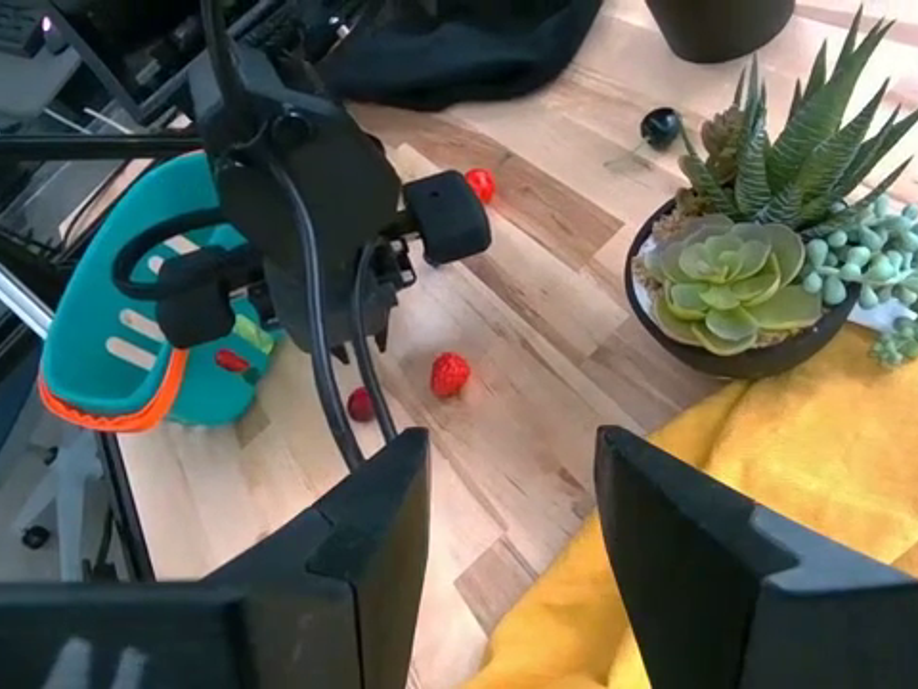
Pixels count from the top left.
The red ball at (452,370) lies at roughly 38.3 cm from the camera.
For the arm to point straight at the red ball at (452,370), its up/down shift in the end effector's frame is 9.3 cm down.
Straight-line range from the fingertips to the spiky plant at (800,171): 19.8 cm.
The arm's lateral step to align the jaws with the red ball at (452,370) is 1.7 cm left.
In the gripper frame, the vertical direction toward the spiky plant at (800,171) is up.
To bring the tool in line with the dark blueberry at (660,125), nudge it right.
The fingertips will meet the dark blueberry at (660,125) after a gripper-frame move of 11.4 cm right, 4.9 cm up and 31.9 cm forward.
